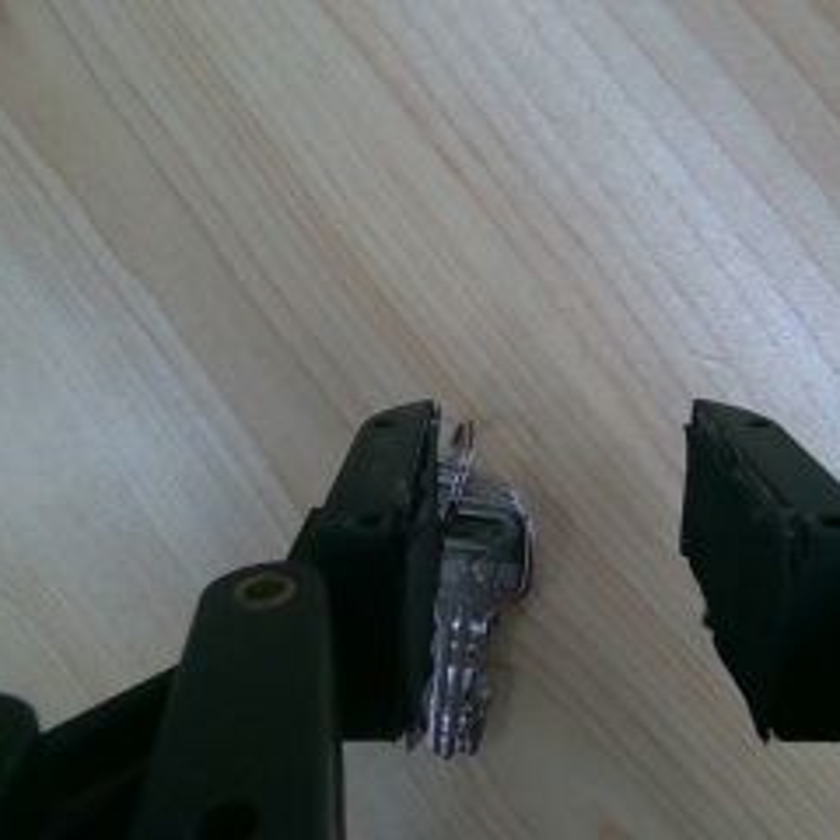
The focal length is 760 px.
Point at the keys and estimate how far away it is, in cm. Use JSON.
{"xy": [474, 607], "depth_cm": 14.5}
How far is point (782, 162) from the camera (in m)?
0.15
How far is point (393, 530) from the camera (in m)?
0.07
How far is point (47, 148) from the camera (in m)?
0.16
